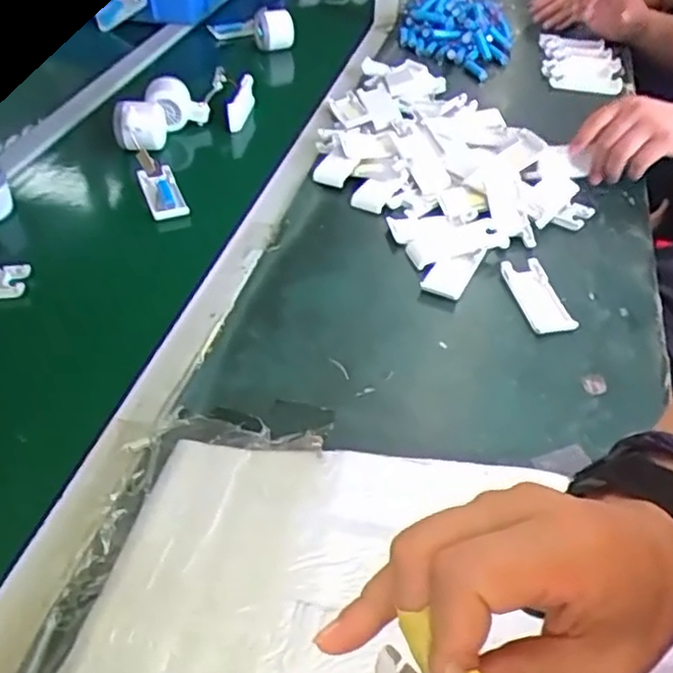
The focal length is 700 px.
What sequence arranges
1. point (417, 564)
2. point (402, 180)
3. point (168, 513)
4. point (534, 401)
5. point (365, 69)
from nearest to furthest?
point (417, 564) → point (168, 513) → point (534, 401) → point (402, 180) → point (365, 69)

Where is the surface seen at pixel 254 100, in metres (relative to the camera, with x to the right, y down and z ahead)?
(-0.115, -0.331, 0.979)

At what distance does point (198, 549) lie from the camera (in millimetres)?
475

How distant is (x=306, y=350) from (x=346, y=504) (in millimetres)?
176

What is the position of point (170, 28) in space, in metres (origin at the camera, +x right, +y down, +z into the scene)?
(-0.279, -0.515, 1.170)

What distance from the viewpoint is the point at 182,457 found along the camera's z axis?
21.06 inches

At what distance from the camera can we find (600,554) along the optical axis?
21.2cm

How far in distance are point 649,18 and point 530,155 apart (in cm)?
53.7

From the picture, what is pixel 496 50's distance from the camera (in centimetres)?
113.7

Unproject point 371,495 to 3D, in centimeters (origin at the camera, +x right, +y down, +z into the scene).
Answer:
(2.5, 11.5, 50.5)

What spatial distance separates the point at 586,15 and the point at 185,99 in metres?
0.676

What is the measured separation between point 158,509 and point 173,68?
0.930 metres

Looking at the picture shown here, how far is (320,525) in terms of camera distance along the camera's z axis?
491 millimetres

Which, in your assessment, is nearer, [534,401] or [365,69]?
[534,401]

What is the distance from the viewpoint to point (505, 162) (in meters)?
0.831

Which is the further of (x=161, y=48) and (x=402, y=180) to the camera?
(x=161, y=48)

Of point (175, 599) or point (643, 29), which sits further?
point (643, 29)

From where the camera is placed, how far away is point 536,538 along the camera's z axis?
0.713 feet

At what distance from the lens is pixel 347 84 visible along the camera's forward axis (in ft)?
3.250

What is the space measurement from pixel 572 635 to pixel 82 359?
1050mm

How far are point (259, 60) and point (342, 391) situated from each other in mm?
745

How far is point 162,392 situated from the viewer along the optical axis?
602 mm

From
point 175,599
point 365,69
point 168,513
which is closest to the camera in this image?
point 175,599
